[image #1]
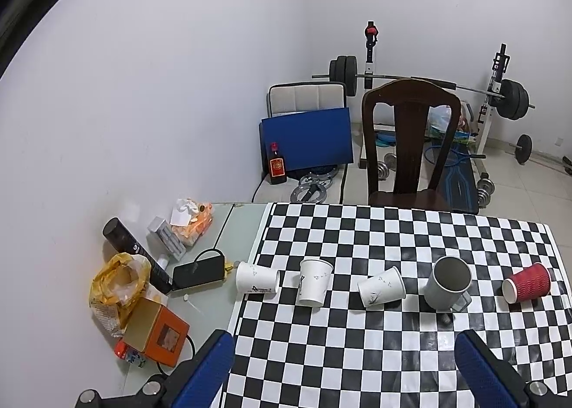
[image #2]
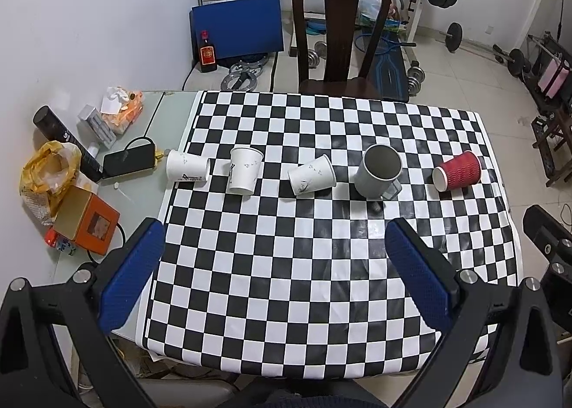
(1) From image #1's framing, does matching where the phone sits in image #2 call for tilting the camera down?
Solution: yes
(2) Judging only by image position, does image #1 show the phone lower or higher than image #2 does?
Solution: lower
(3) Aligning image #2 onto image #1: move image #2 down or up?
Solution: down
